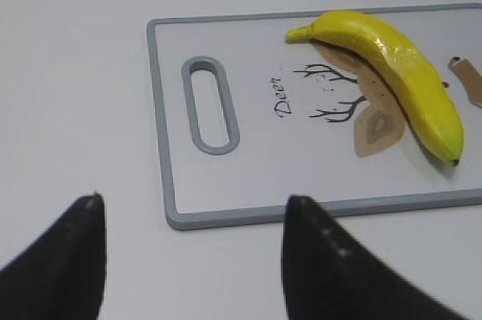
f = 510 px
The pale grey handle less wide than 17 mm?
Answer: No
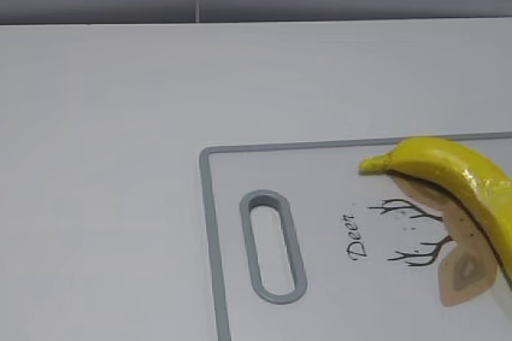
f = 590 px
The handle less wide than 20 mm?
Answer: No
